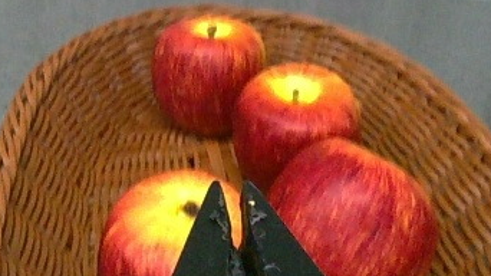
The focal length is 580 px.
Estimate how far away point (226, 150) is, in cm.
35.1
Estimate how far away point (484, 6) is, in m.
0.619
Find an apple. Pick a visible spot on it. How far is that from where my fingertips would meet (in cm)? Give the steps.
Where the fingertips would meet: pixel (225, 173), depth ≈ 10.2 cm
Apple: pixel (207, 53), depth ≈ 32.7 cm
Ahead = object depth - fingertip depth = 32.7 - 10.2 = 22.5 cm
Right of the fingertips ≈ 1.2 cm
Down from the fingertips ≈ -2.7 cm
Distance = √(ahead² + right² + down²) = √(22.5² + 1.2² + (-2.7)²) = 22.7 cm
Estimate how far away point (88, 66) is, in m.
0.358
